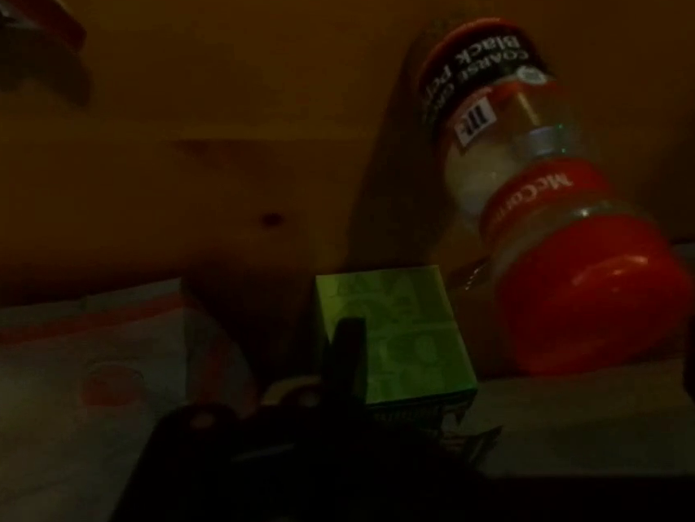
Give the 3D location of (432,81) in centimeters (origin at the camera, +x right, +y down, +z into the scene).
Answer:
(3.1, -6.5, 21.5)

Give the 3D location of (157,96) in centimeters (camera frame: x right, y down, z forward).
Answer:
(-7.3, -6.4, 24.3)

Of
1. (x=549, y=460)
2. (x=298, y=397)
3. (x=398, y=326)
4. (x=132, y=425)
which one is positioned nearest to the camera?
(x=298, y=397)

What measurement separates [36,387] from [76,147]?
0.346ft

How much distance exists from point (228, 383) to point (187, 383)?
1.20 inches

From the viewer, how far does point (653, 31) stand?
24.6 centimetres

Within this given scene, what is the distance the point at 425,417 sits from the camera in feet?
0.926

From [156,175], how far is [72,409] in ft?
0.345

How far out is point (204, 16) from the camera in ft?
0.723

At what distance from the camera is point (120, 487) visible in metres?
0.248

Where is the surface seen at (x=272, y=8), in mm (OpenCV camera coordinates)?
(-27, -91, 221)

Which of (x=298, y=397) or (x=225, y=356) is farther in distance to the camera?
(x=225, y=356)

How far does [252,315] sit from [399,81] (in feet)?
0.555

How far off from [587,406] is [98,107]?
0.372 m

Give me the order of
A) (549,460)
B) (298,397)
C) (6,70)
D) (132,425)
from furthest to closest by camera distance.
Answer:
(549,460) > (132,425) > (6,70) > (298,397)

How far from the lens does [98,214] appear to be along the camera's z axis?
0.934 ft

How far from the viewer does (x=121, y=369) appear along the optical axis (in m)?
0.282

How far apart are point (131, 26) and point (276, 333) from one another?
202 millimetres

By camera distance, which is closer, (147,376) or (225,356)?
(147,376)

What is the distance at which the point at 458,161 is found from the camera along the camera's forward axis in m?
0.197

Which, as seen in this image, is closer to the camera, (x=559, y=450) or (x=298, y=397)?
(x=298, y=397)

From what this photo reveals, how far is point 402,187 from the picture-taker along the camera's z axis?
0.972ft

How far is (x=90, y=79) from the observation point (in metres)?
0.234
